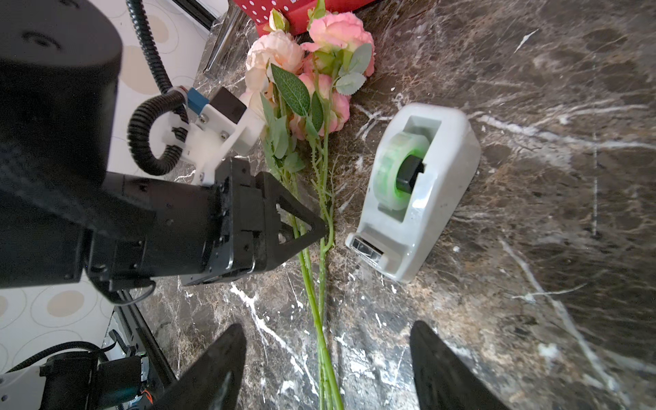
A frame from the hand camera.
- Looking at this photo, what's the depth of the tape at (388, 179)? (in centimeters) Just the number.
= 15
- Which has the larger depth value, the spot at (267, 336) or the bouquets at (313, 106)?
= spot at (267, 336)
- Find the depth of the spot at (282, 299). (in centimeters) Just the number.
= 26
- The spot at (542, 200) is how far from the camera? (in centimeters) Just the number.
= 15
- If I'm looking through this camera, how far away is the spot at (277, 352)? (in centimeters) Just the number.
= 25
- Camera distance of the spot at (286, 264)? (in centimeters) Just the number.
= 27
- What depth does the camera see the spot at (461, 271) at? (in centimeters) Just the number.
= 16
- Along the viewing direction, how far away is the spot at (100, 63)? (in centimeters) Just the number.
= 7
